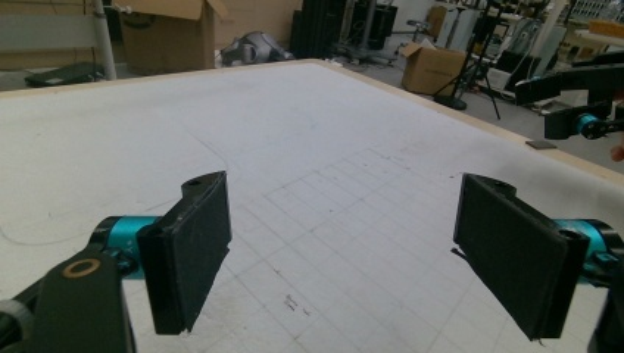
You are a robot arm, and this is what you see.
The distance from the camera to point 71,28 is 148.6 cm.
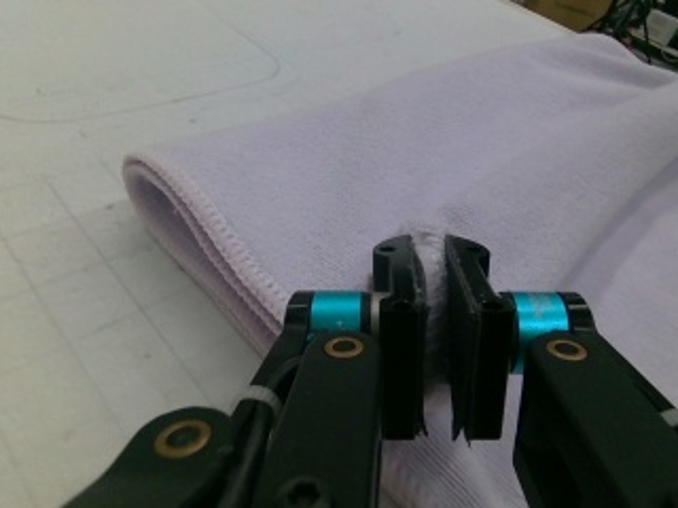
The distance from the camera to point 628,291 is 17.9 cm.
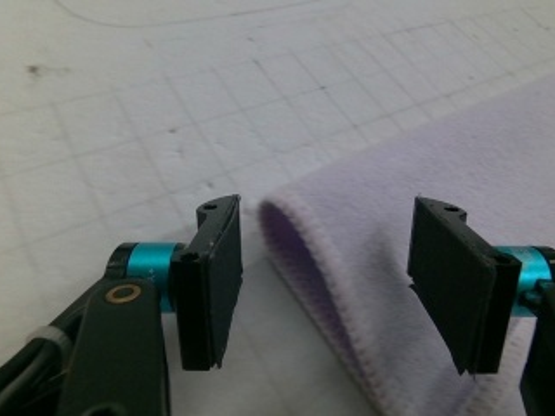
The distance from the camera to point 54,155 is 11.7 cm.
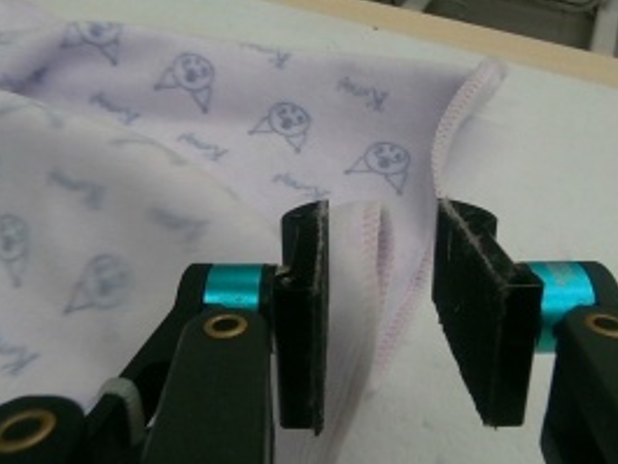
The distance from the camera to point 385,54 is 29.7 cm.
